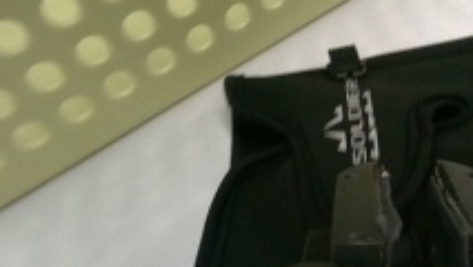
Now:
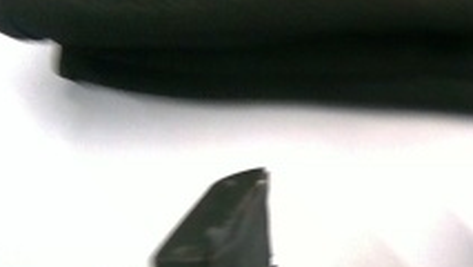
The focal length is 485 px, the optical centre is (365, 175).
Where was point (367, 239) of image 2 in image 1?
out of view
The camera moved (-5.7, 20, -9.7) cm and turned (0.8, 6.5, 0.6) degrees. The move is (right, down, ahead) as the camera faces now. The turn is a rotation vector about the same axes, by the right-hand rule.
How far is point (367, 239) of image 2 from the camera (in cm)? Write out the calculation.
In image 1: out of view, so can't triangulate
Depth by eye ~ 12.5 cm
